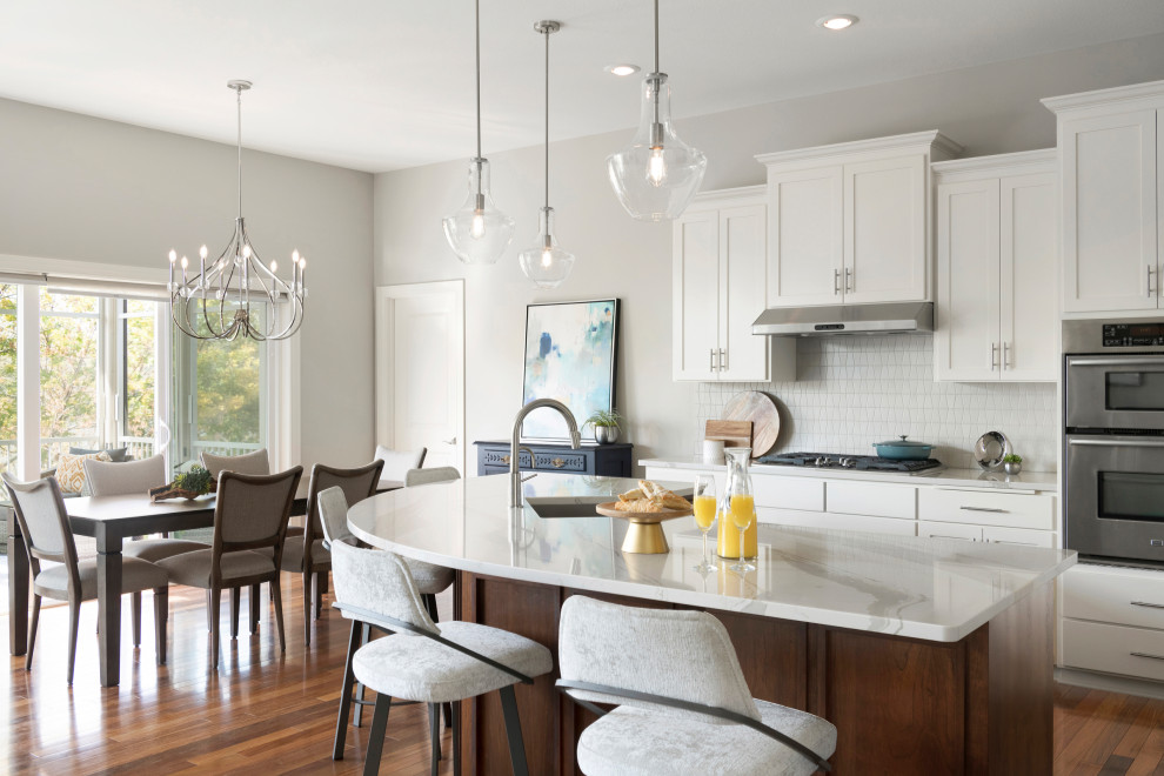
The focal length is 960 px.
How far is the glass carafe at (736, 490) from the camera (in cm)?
232.2
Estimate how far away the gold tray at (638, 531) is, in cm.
248.6
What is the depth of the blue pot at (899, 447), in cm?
487.5
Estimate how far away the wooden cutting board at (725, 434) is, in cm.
552.3
